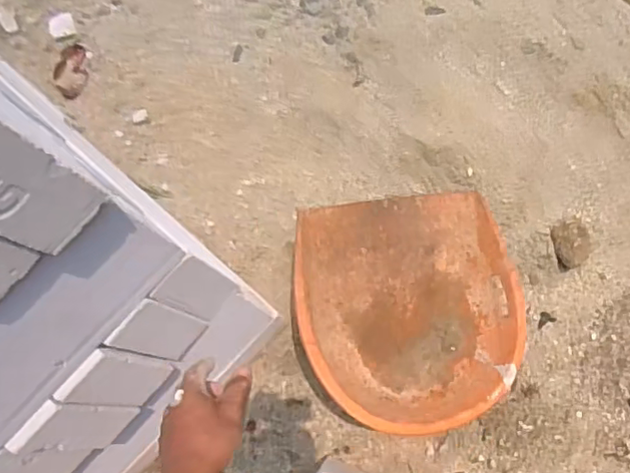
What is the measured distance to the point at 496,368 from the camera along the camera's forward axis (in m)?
1.030

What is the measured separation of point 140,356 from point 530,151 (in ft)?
2.895

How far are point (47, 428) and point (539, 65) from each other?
114.3cm

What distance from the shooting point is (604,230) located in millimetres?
1215

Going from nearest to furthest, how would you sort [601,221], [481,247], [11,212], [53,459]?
[11,212], [53,459], [481,247], [601,221]

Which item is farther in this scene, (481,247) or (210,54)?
(210,54)

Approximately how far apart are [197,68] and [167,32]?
118mm

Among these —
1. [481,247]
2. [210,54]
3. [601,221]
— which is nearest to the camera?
[481,247]

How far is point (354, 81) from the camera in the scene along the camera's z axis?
1299 mm

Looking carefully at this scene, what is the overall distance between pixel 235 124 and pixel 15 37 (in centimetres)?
54.4

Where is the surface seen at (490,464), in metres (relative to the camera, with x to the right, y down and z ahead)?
(0.345, 0.450, 1.065)

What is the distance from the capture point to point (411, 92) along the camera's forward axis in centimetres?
125.9

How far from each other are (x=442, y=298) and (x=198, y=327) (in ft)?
1.582

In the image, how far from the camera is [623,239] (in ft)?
3.981

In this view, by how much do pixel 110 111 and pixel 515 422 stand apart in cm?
109.7

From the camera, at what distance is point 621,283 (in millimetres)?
1182

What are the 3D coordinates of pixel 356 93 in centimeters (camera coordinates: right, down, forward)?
(9.6, -30.2, 129.6)

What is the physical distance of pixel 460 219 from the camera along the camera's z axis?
1107 mm

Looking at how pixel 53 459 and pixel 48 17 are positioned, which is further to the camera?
pixel 48 17

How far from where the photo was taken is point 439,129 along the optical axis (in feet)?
4.051

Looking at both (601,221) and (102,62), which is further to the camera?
(102,62)

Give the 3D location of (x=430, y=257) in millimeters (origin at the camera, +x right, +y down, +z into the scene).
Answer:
(229, 41, 1125)

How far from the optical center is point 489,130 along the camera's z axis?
4.015 ft
